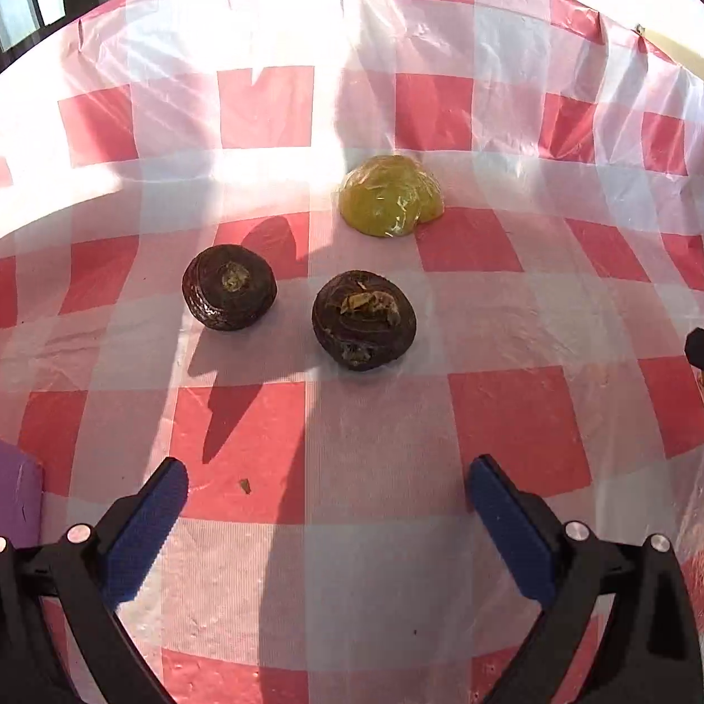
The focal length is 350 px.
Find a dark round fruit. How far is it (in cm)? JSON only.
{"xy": [363, 320], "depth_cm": 12.6}
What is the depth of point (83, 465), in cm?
12.5
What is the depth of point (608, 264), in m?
0.16
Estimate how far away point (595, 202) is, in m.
0.18
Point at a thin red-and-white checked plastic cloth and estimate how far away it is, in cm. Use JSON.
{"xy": [391, 588], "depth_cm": 9.6}
